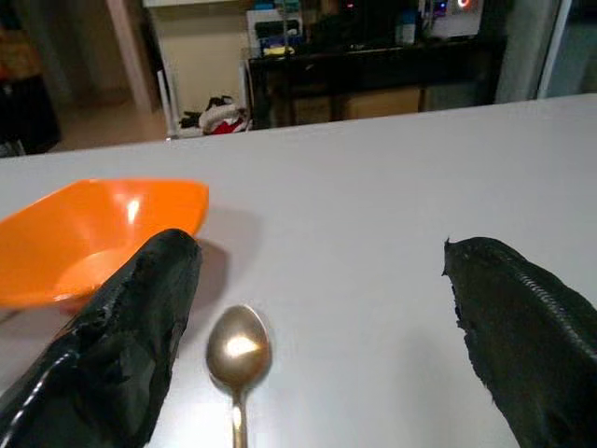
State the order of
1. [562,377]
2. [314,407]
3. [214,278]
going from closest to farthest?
[562,377] < [314,407] < [214,278]

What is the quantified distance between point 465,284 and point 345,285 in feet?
0.715

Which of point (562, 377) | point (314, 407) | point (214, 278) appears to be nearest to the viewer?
point (562, 377)

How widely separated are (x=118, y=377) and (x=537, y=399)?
0.074m

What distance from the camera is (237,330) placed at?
0.835ft

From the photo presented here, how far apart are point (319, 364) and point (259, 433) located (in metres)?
0.056

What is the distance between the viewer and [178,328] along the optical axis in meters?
0.088

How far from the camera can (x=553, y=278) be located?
0.239 ft

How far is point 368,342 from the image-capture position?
0.256 metres

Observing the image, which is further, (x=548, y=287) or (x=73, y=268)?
(x=73, y=268)

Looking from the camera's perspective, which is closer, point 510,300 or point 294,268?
point 510,300

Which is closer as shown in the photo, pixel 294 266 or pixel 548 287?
pixel 548 287

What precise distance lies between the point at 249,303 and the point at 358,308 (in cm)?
8.5

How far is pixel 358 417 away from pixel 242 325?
9.5 centimetres

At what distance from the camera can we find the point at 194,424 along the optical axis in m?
0.215

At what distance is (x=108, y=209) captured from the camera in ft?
1.219

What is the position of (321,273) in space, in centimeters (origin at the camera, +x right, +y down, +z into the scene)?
(1.9, 4.4, 32.4)

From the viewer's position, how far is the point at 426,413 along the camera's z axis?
0.210 metres

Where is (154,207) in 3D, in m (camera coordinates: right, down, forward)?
(-0.137, -0.014, 0.359)

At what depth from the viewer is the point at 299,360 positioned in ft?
0.813

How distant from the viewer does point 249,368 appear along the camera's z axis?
0.234m

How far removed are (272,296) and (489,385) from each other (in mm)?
226

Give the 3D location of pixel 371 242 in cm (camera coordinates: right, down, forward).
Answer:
(6.9, 1.9, 35.8)
